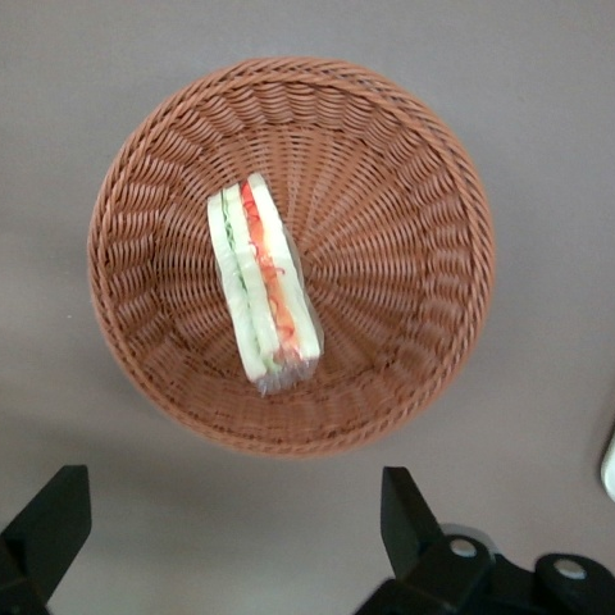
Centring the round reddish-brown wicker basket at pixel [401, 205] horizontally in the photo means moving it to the left.
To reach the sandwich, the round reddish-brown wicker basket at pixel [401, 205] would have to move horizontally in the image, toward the left.
